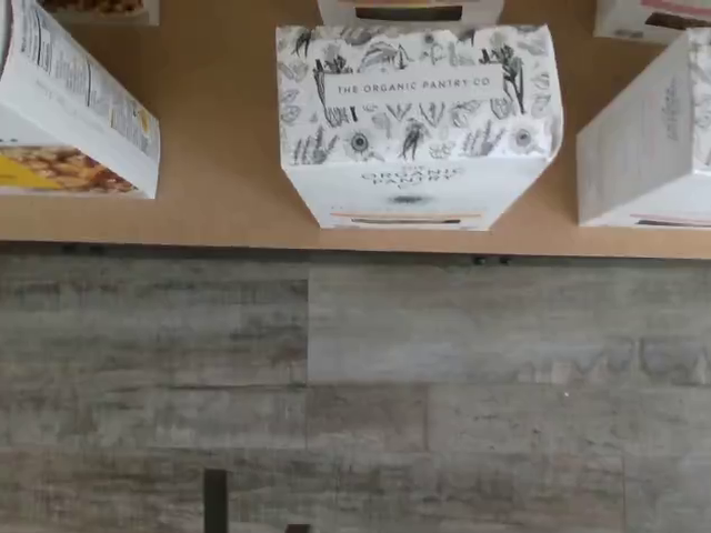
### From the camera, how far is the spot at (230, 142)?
48.1 cm, roughly.

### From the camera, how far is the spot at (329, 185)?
33.2 cm, roughly.

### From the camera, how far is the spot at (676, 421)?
52.2 cm, roughly.

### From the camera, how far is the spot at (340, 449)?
53.0 cm, roughly.

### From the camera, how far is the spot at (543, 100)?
28.5 cm, roughly.

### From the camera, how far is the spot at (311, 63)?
29.3 cm, roughly.

